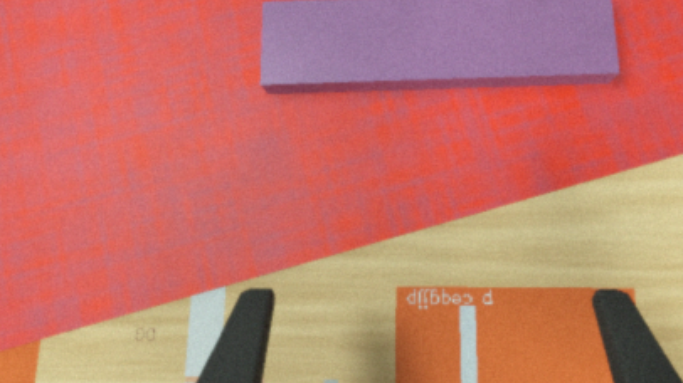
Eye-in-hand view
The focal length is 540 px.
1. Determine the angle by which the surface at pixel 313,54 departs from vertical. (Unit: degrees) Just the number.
90
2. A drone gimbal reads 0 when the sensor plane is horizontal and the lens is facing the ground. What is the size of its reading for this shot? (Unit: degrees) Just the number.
12
